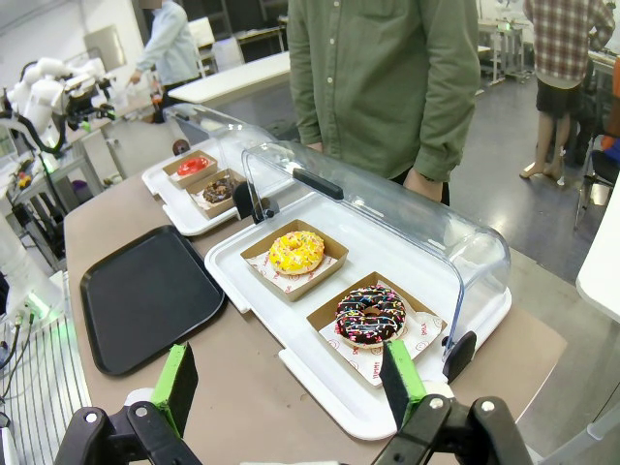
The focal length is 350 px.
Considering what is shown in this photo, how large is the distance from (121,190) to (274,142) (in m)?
0.678

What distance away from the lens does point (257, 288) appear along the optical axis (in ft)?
1.852

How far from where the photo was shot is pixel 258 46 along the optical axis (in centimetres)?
452.8

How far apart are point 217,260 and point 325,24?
512mm

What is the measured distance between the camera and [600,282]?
43.5cm

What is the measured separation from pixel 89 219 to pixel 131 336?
0.546m

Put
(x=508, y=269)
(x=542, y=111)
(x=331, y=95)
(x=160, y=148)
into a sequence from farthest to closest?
(x=160, y=148)
(x=542, y=111)
(x=331, y=95)
(x=508, y=269)

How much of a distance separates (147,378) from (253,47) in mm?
5046

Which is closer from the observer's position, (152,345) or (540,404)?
(152,345)

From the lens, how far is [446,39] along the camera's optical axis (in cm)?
49.9

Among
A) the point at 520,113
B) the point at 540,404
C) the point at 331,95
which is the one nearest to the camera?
the point at 331,95

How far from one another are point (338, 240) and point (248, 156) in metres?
0.215

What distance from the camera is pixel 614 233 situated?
1.615 ft

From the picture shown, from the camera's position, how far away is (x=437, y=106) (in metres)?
0.563

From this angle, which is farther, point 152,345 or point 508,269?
point 152,345

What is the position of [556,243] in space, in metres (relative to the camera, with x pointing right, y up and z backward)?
(1.277, -0.021, -1.511)

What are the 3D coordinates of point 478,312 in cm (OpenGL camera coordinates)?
(20.6, -9.0, -39.3)

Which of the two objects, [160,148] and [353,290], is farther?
[160,148]

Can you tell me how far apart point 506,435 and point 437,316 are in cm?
38.3

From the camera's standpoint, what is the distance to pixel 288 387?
42.7 centimetres

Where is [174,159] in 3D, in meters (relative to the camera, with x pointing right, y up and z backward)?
(-0.425, 0.252, -1.027)

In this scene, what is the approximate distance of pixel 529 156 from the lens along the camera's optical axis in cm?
219.7

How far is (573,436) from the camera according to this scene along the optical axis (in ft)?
2.711
